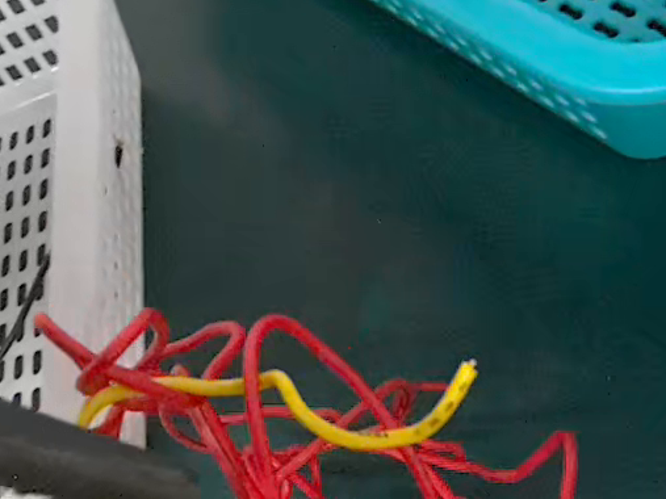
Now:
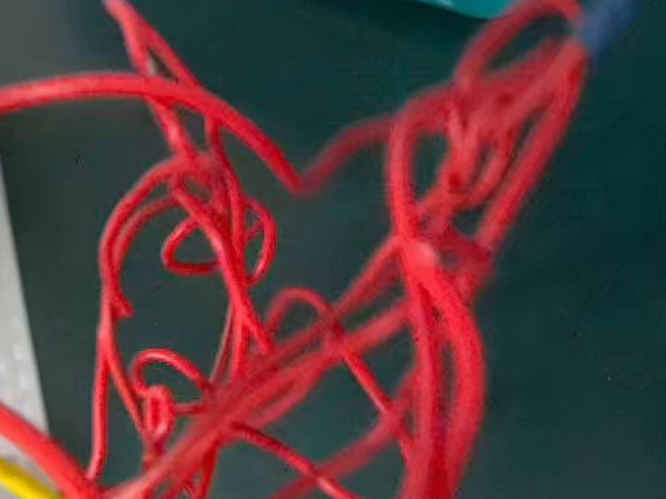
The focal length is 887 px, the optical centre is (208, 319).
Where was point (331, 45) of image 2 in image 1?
[479, 138]
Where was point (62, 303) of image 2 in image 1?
[177, 294]
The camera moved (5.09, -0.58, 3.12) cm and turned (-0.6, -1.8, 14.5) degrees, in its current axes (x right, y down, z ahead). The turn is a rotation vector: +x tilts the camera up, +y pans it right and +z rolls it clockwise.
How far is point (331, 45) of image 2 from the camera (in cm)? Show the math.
In image 1: (479, 138)
Lens distortion: small, but non-square pixels can throw off triangulation
Estimated depth: about 29.5 cm
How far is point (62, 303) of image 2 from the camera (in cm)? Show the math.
In image 1: (177, 294)
Lens distortion: small
Without the rotation = (177, 294) rotated by (0.6, 1.8, -14.5) degrees = (198, 290)
Parallax in x = 198 - 62 = 136 px
Pixels from centre = 198 - 208 = -10 px
Depth = (focal length * move right - pixels from centre * move ahead) / parallax = (887 * 5.09 - (-10) * 3.12) / 136 = (4514.83 - (-31.2)) / 136 = 4546.03 / 136 = 33.4 cm
